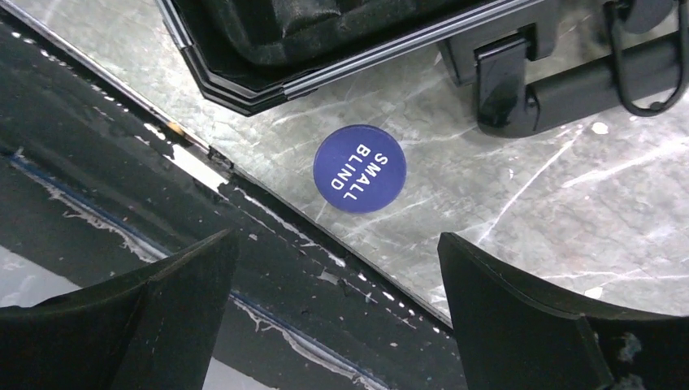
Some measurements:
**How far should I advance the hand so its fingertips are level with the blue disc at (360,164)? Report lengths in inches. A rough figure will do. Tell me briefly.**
2 inches in the pointing direction.

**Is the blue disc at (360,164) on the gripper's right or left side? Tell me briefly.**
For the blue disc at (360,164), it's right.

